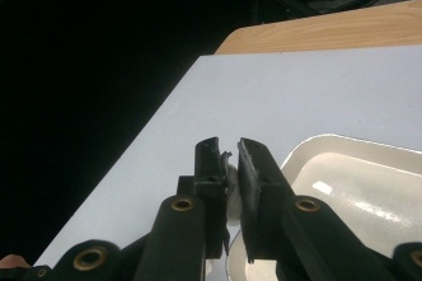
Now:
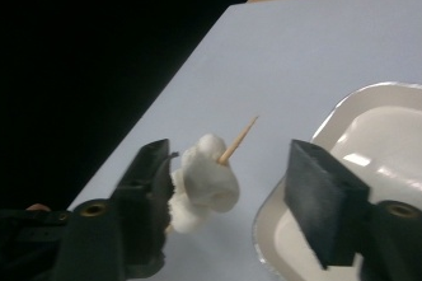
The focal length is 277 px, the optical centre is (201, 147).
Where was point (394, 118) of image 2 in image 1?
[336, 163]
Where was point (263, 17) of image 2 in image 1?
[229, 69]
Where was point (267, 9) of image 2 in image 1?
[232, 62]
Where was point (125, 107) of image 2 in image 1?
[100, 145]
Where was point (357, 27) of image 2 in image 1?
[306, 84]
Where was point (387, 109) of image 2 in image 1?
[330, 155]
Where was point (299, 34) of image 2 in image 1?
[260, 87]
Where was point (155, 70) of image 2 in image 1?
[130, 109]
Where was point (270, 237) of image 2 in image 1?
[241, 270]
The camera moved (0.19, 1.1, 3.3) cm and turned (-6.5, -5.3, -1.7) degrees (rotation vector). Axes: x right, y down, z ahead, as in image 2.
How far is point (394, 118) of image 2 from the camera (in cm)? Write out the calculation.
Same point in image 1: (336, 163)
Lens distortion: small
Corrected for the turn = (336, 163) rotated by (6.5, 5.3, 1.7) degrees = (369, 136)
Disparity in x = 369 - 394 = -25 px
Pixels from centre = 369 - 201 = 168 px
Depth = (focal length * move right - pixels from centre * move ahead) / disparity = (277 * 0.19 - 168 * 3.3) / (-25) = (52.63 - 554.4) / (-25) = -501.77 / (-25) = 20.1 cm
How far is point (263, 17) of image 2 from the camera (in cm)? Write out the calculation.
Same point in image 1: (229, 69)
Lens distortion: small
Corrected for the turn = (229, 69) rotated by (6.5, 5.3, 1.7) degrees = (260, 34)
Disparity in y = 34 - 17 = 17 px
Pixels from centre = 34 - 147 = -113 px
Depth = (focal length * move down - pixels from centre * move ahead) / disparity = (277 * 1.1 - (-113) * 3.3) / 17 = (304.7 - (-372.9)) / 17 = 677.6 / 17 = 39.9 cm
